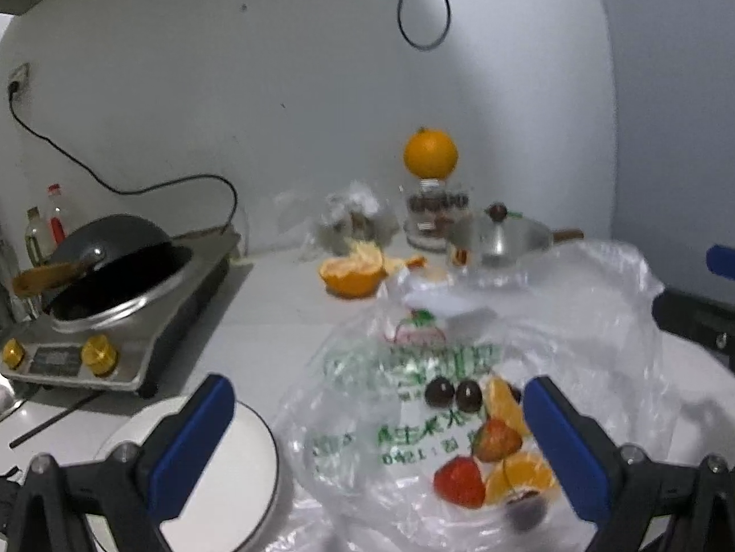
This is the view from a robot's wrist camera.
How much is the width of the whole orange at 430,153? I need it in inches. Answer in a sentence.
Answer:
A gripper closing on the whole orange at 430,153 needs an opening of about 3.7 in.
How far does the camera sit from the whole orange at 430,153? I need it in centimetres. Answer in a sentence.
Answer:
In this image, the depth of the whole orange at 430,153 is roughly 54.5 cm.
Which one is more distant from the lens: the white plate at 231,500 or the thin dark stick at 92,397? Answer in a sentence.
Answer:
Between the white plate at 231,500 and the thin dark stick at 92,397, the greater distance from the camera belongs to the thin dark stick.
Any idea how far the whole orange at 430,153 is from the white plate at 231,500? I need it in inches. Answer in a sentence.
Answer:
The segment joining the whole orange at 430,153 and the white plate at 231,500 has a length of 21.3 in.
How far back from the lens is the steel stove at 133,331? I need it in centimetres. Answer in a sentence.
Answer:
From the lens, the steel stove at 133,331 is about 31.7 cm away.
